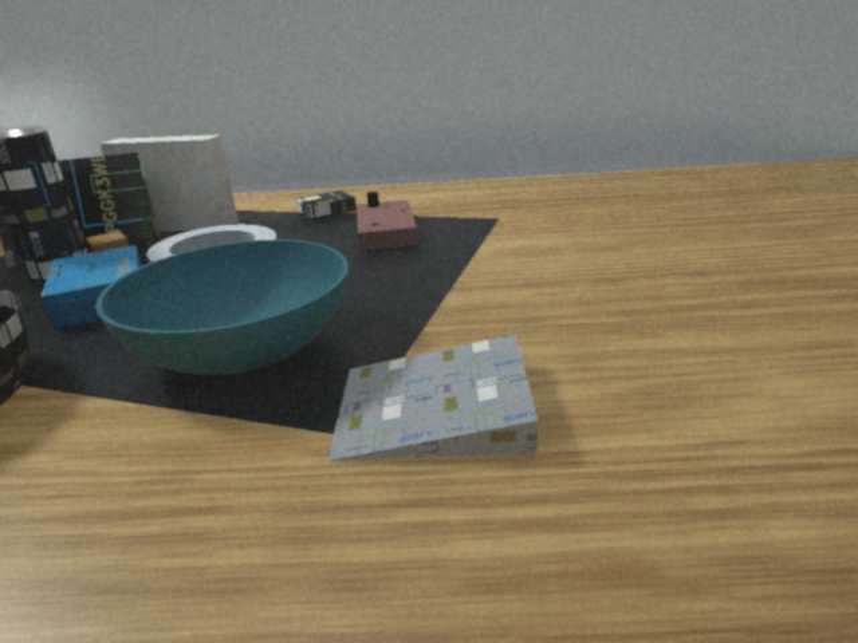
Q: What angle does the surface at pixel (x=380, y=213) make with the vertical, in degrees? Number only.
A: 89
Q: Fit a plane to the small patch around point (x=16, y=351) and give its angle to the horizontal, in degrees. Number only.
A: 78
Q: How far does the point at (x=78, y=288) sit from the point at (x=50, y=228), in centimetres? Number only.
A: 11.0
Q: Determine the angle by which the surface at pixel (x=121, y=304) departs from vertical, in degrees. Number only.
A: 20
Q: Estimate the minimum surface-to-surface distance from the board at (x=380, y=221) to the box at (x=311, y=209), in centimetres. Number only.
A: 3.8
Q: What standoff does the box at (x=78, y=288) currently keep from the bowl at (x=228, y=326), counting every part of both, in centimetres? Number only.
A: 4.6
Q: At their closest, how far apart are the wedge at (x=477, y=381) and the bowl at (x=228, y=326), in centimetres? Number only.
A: 3.0
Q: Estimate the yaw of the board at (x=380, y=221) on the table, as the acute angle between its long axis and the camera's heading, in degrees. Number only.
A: 5
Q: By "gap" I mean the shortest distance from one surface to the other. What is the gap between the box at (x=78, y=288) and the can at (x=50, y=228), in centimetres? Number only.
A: 1.2
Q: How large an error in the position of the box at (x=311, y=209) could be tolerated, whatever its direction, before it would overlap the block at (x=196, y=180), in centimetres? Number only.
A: 7.0
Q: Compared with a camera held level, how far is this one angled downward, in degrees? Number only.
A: 26
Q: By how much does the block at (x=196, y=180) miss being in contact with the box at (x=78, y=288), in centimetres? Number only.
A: 13.4
